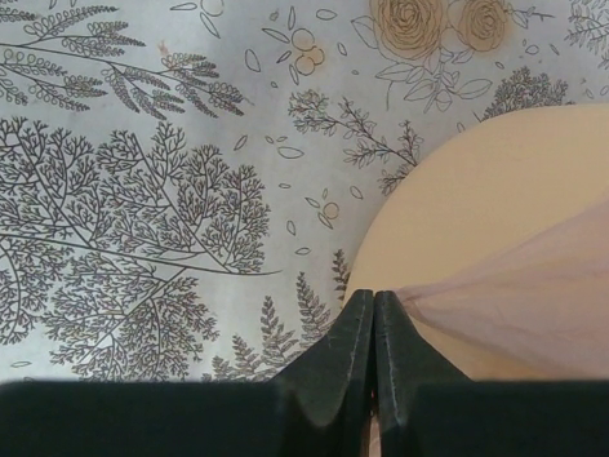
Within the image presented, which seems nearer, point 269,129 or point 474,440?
point 474,440

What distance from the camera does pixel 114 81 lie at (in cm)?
20.4

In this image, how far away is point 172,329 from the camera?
0.232 m

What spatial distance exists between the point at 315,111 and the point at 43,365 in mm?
141

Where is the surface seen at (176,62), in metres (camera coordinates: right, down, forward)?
(-0.046, -0.060, 0.209)

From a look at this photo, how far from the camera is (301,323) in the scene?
25.3 centimetres

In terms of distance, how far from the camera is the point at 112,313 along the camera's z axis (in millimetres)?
222

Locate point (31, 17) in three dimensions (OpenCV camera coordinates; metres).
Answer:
(-0.087, -0.068, 0.191)

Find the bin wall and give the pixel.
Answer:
(493, 174)

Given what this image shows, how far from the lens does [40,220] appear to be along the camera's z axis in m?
0.206

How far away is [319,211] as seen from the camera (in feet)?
0.797

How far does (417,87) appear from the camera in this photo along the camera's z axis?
0.246 m

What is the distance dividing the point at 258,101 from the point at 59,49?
2.72 inches

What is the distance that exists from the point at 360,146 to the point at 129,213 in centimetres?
9.7

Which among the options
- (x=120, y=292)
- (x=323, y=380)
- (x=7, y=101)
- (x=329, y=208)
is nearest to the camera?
(x=323, y=380)

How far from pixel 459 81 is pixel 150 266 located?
15.9cm

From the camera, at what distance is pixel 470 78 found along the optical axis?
25.5 cm

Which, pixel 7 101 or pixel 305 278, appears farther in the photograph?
pixel 305 278
